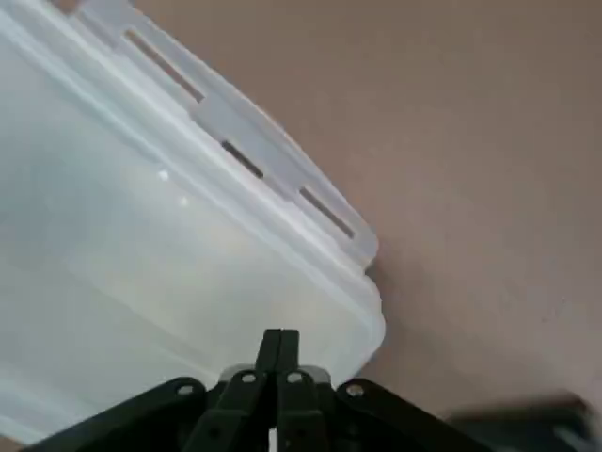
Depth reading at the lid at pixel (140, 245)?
Approximately 10.3 in
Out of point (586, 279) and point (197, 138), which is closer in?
Point (197, 138)
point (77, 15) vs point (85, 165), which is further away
Point (85, 165)
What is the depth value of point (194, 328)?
Approximately 11.4 in
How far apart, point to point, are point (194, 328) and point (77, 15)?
Approximately 8.6 in
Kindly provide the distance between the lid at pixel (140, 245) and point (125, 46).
Approximately 6.0 in
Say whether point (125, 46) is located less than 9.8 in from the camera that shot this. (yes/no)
Yes
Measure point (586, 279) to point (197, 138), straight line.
Approximately 16.0 in
